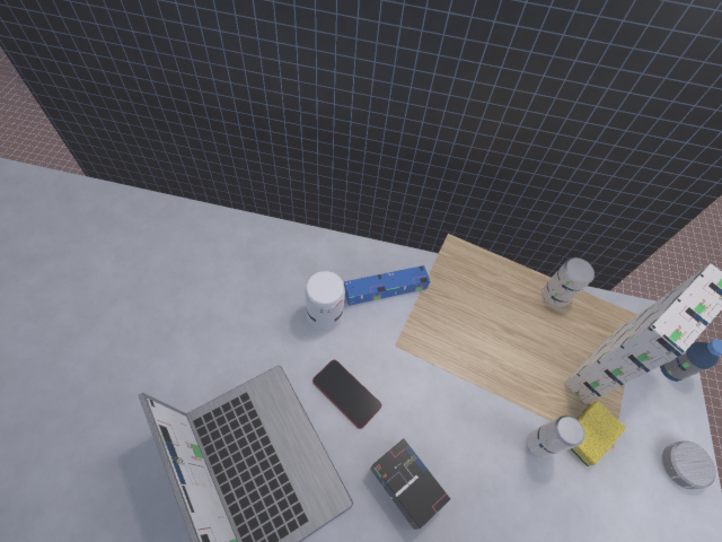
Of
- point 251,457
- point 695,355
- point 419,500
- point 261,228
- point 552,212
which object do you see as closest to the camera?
point 419,500

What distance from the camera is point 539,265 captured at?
145.7 centimetres

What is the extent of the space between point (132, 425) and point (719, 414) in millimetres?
1982

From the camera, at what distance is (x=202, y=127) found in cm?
125.0

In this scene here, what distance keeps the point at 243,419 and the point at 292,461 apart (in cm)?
12.5

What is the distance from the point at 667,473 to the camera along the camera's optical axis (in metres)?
0.88

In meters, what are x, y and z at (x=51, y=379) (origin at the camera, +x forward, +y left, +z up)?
(0.892, 0.617, -0.217)

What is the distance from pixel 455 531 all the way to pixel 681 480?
0.45 meters

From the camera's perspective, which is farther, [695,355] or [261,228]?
[261,228]

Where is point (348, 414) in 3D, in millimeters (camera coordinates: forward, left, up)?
(891, 26, -286)

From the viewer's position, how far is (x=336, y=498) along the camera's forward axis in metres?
0.81

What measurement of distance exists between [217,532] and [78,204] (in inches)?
33.52

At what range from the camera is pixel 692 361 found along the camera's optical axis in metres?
0.92

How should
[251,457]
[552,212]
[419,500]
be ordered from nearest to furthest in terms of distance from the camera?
[419,500] → [251,457] → [552,212]

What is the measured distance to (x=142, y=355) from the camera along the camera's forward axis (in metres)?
0.93

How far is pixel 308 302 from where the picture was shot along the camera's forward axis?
2.949ft

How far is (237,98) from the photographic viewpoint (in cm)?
113.9

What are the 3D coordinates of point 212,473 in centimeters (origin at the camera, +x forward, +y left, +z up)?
(81.7, 27.0, -36.9)

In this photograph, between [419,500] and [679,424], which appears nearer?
[419,500]

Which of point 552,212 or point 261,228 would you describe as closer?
point 261,228

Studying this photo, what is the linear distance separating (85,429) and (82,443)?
2.5 centimetres

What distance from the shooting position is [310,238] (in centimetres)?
110.9

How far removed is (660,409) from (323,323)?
29.10 inches
